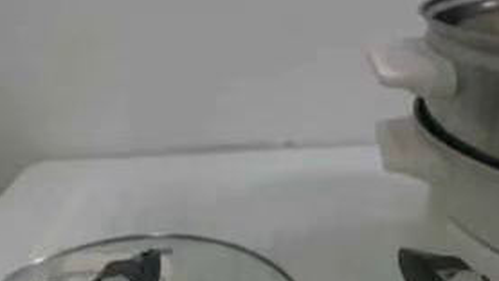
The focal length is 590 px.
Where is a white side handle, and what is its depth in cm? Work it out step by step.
Position in the image: (411, 67)
Endpoints: (371, 67), (453, 67)
Span in the image = 453 - 371 = 82 px
Physical span ~ 5.0 cm
Depth = focal length * physical span / span in the image = 590 * 5.0 / 82 = 36.0 cm
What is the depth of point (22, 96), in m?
0.746
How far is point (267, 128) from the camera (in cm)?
75.6
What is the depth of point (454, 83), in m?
0.349
